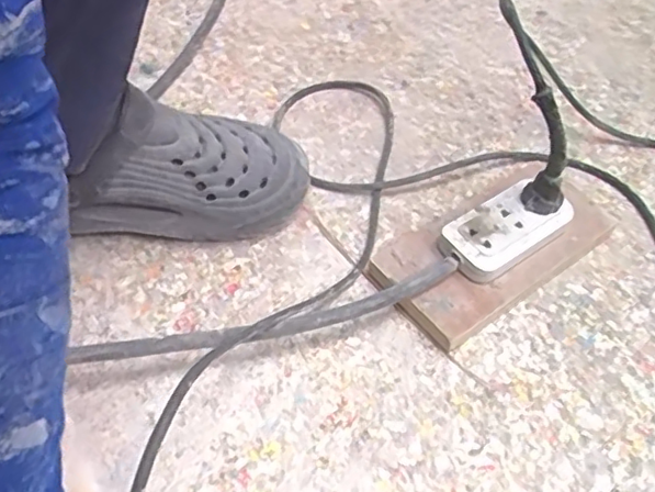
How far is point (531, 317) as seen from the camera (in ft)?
1.780

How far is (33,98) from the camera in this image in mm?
296

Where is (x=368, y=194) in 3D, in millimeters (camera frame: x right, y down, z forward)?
(39, -49, 630)

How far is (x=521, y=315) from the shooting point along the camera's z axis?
544 millimetres

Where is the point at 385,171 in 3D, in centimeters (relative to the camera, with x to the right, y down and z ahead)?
(5.8, -7.3, 64.9)

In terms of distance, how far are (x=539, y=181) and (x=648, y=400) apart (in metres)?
0.197

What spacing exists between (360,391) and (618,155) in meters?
0.385

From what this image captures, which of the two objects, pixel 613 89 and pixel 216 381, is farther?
pixel 613 89

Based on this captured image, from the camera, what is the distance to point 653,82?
0.779 meters

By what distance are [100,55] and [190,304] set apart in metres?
0.206

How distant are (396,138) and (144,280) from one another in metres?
0.291

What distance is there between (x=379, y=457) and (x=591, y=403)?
0.170m

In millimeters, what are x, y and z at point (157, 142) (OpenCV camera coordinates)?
(-135, -83, 536)

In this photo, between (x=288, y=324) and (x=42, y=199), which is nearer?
(x=42, y=199)

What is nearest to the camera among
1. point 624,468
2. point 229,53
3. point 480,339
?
point 624,468

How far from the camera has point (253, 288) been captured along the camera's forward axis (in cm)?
56.2

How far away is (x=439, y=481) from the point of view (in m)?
0.458

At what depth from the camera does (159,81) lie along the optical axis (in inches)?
28.12

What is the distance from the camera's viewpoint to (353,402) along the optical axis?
496 millimetres

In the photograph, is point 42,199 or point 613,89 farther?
point 613,89

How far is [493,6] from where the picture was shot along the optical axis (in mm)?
837

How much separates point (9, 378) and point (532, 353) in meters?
0.381

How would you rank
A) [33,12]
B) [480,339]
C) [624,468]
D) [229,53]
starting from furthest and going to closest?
[229,53], [480,339], [624,468], [33,12]
